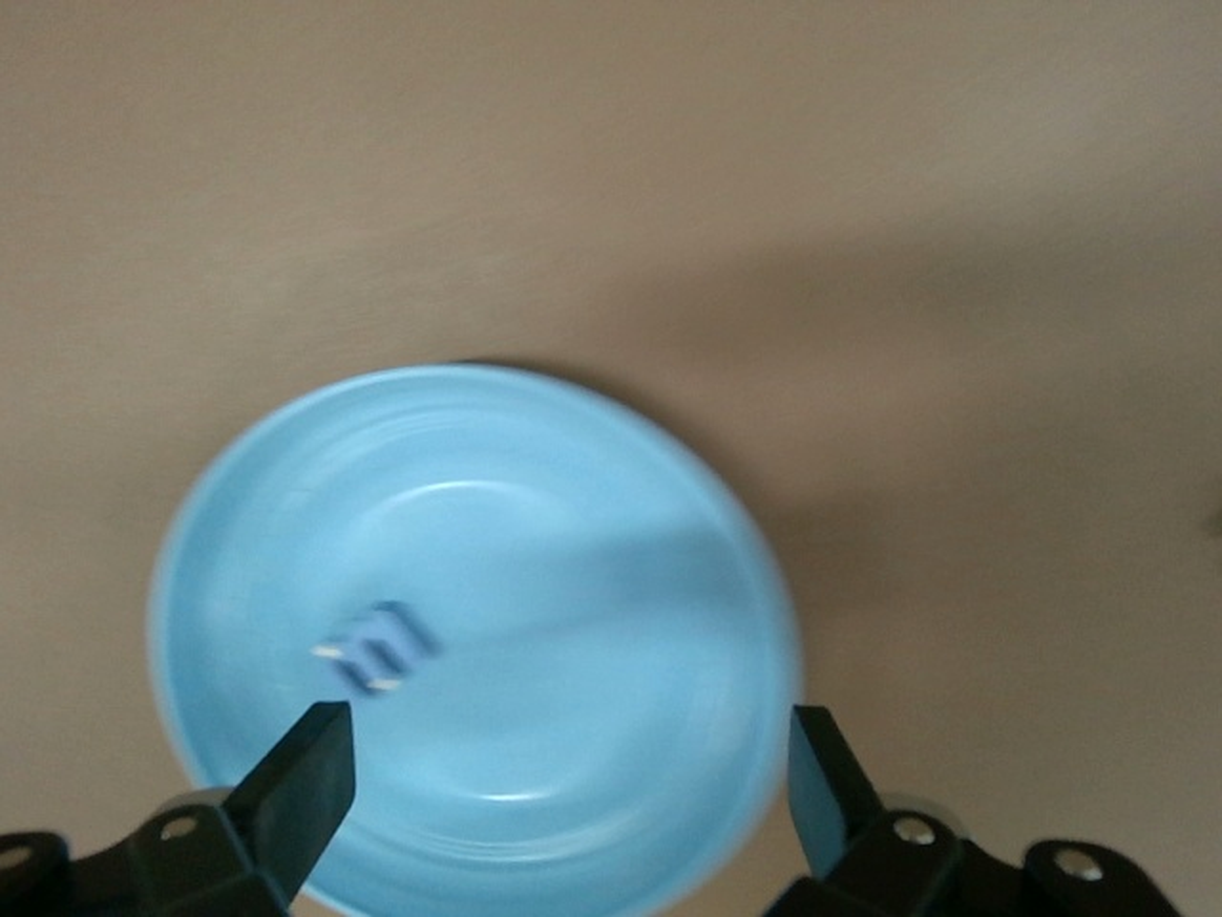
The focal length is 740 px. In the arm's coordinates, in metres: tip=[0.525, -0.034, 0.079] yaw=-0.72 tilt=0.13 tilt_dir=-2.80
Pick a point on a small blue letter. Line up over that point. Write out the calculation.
Small blue letter: at (382, 648)
Where the gripper would land: (600, 608)
Gap right in the image ≈ -0.072 m
Gap up in the image ≈ -0.012 m
Image right, in the arm's axes = (cos(yaw), sin(yaw)) = (cos(-0.72), sin(-0.72)) = (0.752, -0.659)
Image up, in the arm's axes = (-sin(yaw), cos(yaw)) = (0.659, 0.752)
Move = gap right · image right + gap up · image up = -0.072 · (0.752, -0.659) + (-0.012) · (0.659, 0.752) = (-0.062, 0.038) m
New position = tip + move = (0.525, -0.034) + (-0.062, 0.038) = (0.463, 0.004) m
Distance to move = √((-0.062)² + 0.038²) = 0.073 m
Already lined up (within 0.02 m)? 0.073 ≥ 0.02, so no
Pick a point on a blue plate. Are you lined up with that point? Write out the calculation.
Blue plate: at (631, 572)
Where the gripper would land: (600, 608)
Gap right in the image ≈ 0.010 m
Gap up in the image ≈ 0.013 m
Image right, in the arm's axes = (cos(yaw), sin(yaw)) = (cos(-0.72), sin(-0.72)) = (0.752, -0.659)
Image up, in the arm's axes = (-sin(yaw), cos(yaw)) = (0.659, 0.752)
Move = gap right · image right + gap up · image up = 0.010 · (0.752, -0.659) + 0.013 · (0.659, 0.752) = (0.016, 0.003) m
New position = tip + move = (0.525, -0.034) + (0.016, 0.003) = (0.541, -0.031) m
Distance to move = √(0.016² + 0.003²) = 0.016 m
Lined up (within 0.02 m)? 0.016 < 0.02, so yes
